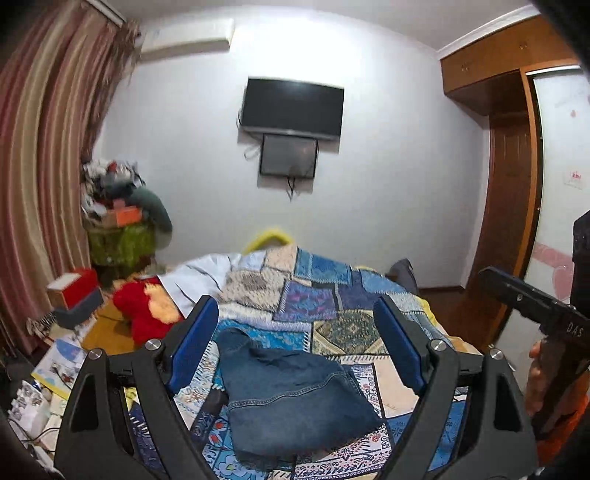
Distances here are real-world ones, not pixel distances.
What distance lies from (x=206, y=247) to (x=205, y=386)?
150.4 centimetres

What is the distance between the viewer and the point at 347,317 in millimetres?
654

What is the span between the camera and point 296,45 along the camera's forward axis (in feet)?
4.549

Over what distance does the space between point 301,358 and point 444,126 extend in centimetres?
231.1

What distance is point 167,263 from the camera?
1.747 metres

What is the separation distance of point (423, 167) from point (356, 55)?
1.171 meters

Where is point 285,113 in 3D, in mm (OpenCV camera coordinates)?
(-75, -913, 1489)

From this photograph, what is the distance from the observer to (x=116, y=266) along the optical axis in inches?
49.92

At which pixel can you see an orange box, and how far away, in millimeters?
[127,216], 1200 millimeters

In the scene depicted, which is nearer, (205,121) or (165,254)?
(205,121)

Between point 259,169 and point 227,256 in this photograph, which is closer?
point 227,256

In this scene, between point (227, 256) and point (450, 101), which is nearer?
point (227, 256)

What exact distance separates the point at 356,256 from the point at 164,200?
5.499 ft

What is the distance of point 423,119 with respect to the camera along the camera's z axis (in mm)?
1630

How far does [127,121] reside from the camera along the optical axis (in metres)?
1.390

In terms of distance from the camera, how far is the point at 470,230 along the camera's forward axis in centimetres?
196.0

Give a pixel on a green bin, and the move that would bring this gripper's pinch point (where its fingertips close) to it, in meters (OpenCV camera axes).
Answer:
[122, 242], offset (-1.174, -0.006, 1.077)

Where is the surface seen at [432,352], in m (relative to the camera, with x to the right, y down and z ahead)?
(0.057, 0.047, 0.073)

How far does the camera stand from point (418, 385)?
0.066 metres
